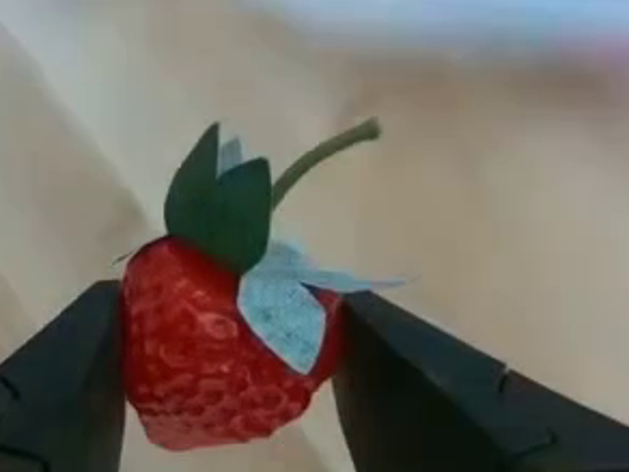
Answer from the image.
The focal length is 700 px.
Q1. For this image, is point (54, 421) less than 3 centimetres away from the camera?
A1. No

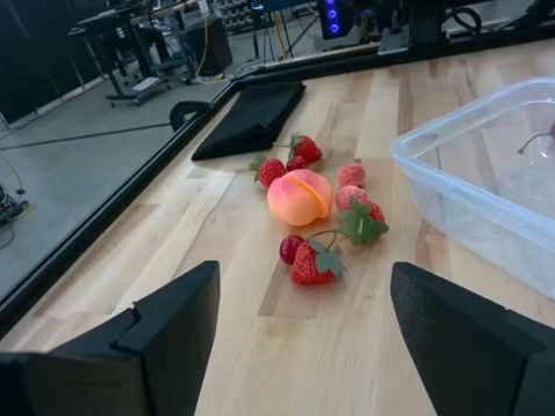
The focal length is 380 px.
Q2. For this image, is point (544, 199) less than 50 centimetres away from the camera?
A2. Yes

